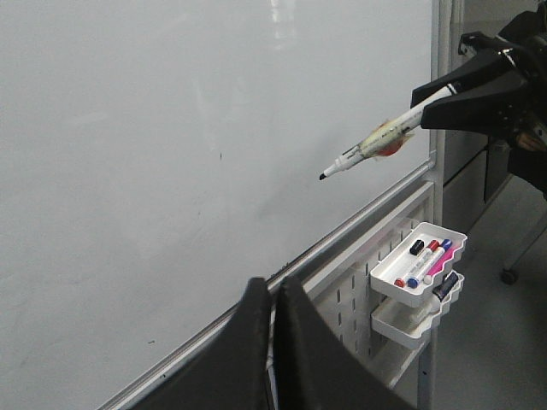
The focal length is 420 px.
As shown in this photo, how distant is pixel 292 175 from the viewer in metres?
0.469

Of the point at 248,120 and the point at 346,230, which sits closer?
the point at 248,120

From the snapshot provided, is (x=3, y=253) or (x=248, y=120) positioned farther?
(x=248, y=120)

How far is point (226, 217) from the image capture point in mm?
403

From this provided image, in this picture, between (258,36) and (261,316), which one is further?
(258,36)

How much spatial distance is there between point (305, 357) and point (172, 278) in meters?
0.311

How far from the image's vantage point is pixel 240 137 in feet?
1.305

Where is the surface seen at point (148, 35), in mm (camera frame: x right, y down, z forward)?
(-92, -112, 310)

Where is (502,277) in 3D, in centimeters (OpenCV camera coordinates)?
(93.1, 36.4, 173.7)

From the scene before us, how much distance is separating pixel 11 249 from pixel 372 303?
56.5cm

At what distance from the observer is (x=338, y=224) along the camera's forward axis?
56.4cm

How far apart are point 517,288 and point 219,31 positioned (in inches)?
68.64

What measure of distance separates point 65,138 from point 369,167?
42.1 cm

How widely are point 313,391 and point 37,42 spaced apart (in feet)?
0.892

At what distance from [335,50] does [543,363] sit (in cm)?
136.3

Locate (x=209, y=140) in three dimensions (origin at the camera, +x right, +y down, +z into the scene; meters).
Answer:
(-0.057, -0.042, 0.370)

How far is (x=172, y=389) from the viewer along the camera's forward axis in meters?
0.064

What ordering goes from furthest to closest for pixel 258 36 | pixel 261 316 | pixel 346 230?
pixel 346 230, pixel 258 36, pixel 261 316

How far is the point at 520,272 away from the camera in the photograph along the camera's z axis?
5.787ft

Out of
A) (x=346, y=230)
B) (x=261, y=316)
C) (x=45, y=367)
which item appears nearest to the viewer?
(x=261, y=316)

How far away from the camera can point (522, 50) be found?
0.323m

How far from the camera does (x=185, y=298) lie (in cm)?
38.4

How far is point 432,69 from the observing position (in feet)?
2.278
